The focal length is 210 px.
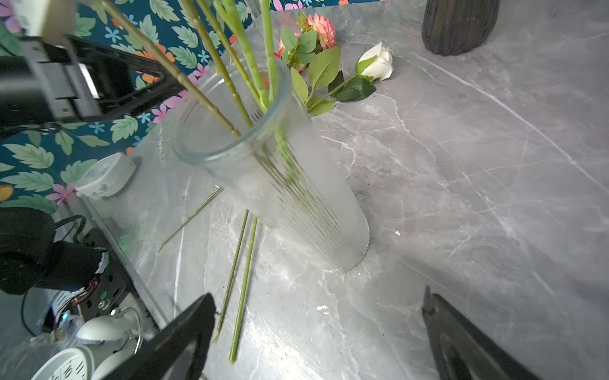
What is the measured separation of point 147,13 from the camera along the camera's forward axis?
0.548 metres

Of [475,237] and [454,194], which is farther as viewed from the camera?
[454,194]

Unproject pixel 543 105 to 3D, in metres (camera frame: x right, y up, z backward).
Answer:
(0.272, 0.090, -0.258)

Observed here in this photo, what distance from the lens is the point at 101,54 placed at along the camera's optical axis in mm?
194

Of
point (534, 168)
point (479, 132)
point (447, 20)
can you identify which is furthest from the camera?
point (447, 20)

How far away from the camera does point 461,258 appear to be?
0.211 m

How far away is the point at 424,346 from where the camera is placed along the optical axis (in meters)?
0.189

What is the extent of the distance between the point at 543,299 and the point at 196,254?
0.398m

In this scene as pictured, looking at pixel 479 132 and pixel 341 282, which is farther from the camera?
pixel 479 132

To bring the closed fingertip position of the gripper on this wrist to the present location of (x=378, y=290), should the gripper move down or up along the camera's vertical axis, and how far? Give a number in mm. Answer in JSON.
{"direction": "down", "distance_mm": 54}

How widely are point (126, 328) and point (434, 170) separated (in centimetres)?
42.2

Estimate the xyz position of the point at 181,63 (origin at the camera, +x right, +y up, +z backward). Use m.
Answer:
(-0.412, 0.340, -0.638)

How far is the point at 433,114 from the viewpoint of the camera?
30.3cm

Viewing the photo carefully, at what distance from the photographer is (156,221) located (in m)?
0.385

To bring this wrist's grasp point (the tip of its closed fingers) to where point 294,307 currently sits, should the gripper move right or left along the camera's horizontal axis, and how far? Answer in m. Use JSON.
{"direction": "left", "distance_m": 0.026}

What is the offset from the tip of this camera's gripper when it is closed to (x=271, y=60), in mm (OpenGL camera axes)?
(-21, 106, -7)

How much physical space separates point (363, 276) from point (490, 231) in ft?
0.441

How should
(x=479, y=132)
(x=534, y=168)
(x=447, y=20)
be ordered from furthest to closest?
(x=447, y=20)
(x=479, y=132)
(x=534, y=168)

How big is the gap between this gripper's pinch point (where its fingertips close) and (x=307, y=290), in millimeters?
163

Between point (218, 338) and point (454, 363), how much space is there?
0.265 meters

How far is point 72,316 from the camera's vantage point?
31.5cm

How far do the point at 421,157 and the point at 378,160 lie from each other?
2.09 inches

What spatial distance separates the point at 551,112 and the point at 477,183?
12.5 cm

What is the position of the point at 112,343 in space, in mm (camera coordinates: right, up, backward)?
(-247, -179, -255)

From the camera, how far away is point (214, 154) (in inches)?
3.48

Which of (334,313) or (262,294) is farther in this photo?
(262,294)

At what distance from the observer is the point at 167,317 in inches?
11.22
